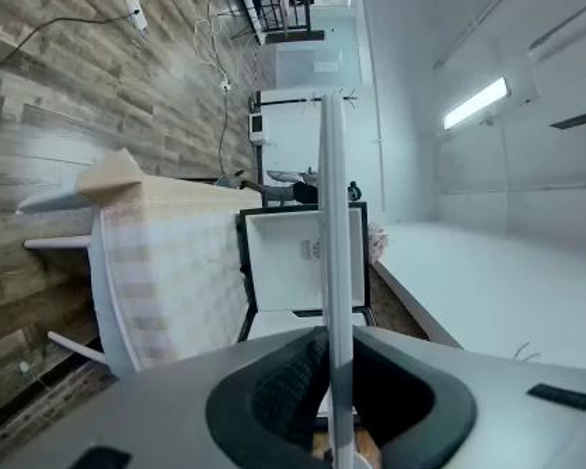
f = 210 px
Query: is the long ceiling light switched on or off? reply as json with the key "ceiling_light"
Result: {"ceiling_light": "on"}
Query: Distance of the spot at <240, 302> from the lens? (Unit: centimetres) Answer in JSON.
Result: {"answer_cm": 78}
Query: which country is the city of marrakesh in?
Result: morocco
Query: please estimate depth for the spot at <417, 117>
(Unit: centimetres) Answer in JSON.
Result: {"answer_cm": 298}
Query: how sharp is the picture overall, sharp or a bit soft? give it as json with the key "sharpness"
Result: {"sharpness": "a bit soft"}
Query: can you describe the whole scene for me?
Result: it's a sideways wide-angle view of a pale-walled room with a wood-look floor. there's a table with a checkered cloth, a white surface with black edging next to it, and someone standing further back. part of the gripper, dark and grey, fills the edge closest to the camera.
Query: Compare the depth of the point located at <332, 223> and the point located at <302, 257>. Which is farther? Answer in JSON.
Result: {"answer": "point located at <302, 257>"}
